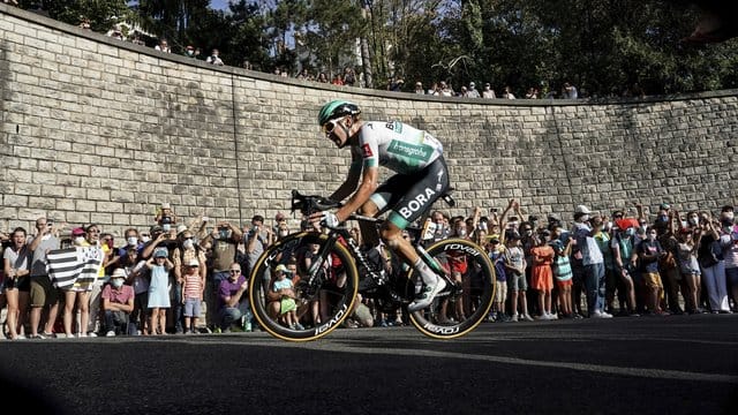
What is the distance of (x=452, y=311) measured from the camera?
6.36 m

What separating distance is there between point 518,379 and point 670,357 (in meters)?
1.58

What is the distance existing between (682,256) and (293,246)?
11534 millimetres

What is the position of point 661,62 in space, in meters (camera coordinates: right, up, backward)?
(14.53, 7.19, -32.56)

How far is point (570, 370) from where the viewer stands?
3646 mm

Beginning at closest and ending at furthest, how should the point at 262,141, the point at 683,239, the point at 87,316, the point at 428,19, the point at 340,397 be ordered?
the point at 340,397, the point at 87,316, the point at 683,239, the point at 262,141, the point at 428,19

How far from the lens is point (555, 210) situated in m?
28.5

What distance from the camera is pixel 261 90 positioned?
81.7 ft

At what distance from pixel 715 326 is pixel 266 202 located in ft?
56.4

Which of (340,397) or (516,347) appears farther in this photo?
(516,347)

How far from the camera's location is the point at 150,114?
21453 mm

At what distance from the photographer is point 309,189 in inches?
965

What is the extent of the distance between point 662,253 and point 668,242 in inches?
16.1

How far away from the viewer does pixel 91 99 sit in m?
20.0

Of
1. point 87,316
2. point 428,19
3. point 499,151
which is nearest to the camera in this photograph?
point 87,316

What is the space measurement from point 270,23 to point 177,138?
17.8m

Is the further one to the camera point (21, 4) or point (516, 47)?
point (516, 47)

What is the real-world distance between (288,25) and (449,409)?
37826 mm

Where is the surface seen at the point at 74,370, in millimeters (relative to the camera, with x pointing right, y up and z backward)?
(-1792, -992, -3984)

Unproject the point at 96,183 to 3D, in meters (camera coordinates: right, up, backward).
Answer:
(-7.94, 0.69, -19.08)

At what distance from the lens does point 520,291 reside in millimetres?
14031

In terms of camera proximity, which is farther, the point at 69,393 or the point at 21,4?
the point at 21,4

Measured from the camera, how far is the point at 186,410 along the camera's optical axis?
8.79 feet
